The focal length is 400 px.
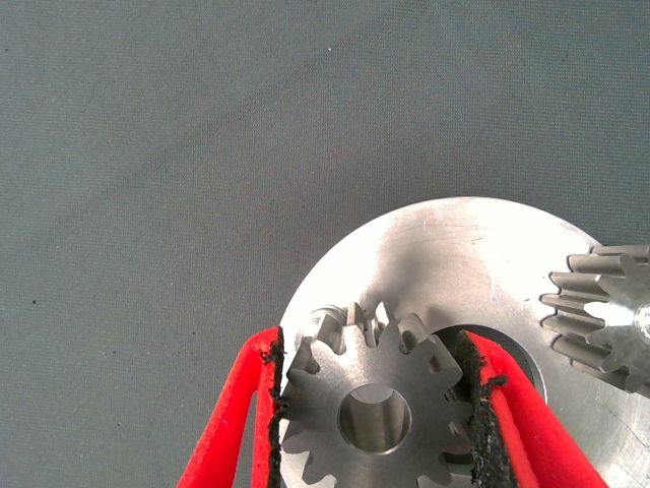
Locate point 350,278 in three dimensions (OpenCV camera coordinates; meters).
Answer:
(0.006, 0.010, 0.133)

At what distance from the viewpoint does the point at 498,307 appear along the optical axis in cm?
12.9

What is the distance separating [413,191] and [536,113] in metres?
0.051

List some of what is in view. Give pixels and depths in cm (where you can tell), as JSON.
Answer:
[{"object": "carrier pin", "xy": [323, 323], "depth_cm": 9.6}, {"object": "planetary gear", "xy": [371, 412]}]

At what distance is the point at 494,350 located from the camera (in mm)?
82

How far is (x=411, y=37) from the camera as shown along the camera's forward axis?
0.141 metres

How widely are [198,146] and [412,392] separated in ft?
0.368

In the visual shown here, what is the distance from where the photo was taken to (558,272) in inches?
4.98

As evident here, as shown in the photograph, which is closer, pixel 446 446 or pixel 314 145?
pixel 446 446

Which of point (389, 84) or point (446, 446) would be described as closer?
point (446, 446)

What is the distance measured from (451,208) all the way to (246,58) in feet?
0.299

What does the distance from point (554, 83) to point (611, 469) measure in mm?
131

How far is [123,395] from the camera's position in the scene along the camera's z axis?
0.469ft

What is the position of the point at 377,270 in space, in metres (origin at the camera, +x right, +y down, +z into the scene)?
(0.015, 0.008, 0.132)

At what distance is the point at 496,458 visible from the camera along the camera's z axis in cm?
6.9

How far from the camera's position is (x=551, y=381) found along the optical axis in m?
0.128

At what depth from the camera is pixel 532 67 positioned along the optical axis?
0.139 m
